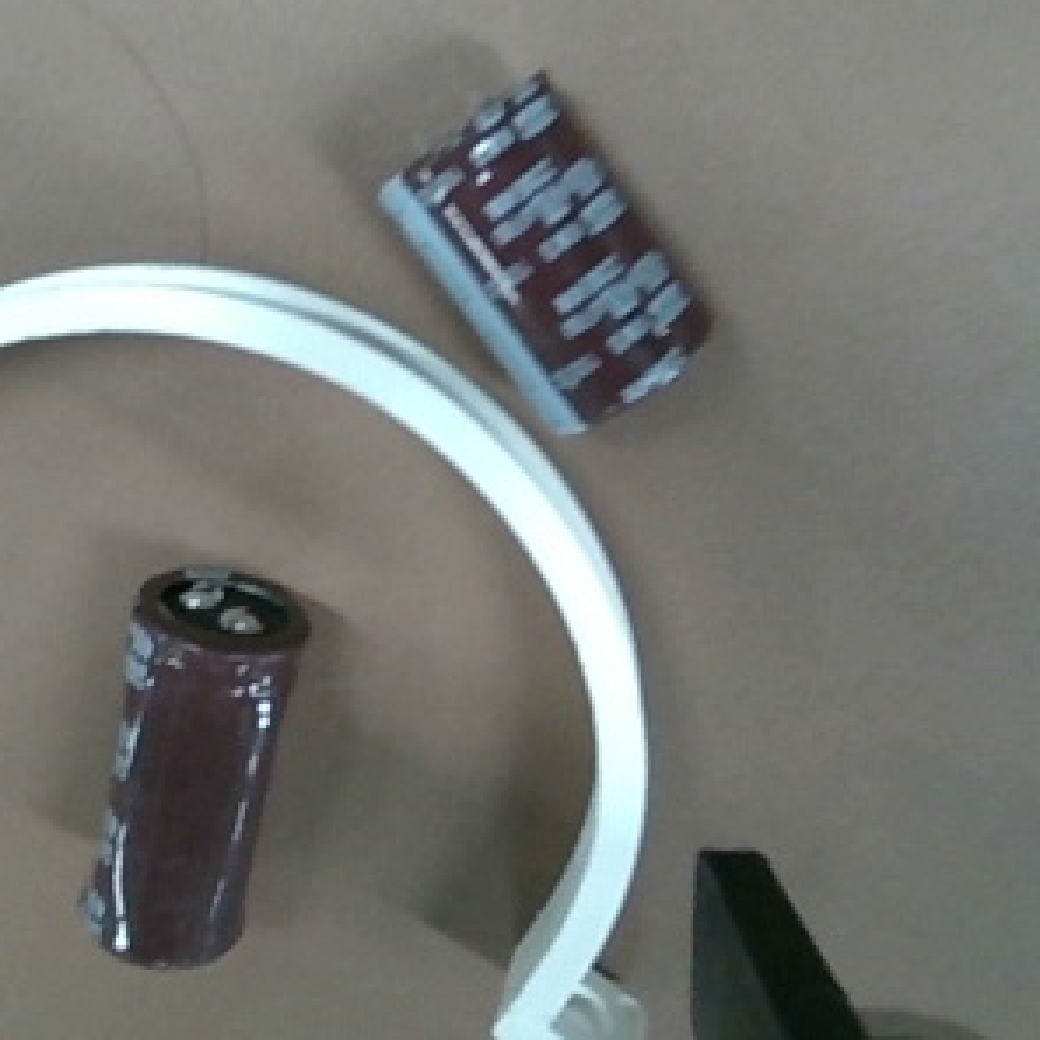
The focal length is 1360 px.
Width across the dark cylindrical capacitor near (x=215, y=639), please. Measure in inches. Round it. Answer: ~1 in
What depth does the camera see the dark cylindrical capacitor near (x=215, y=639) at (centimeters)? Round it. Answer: ~21 cm
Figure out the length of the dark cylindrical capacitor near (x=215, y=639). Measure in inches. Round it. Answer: ~3 in
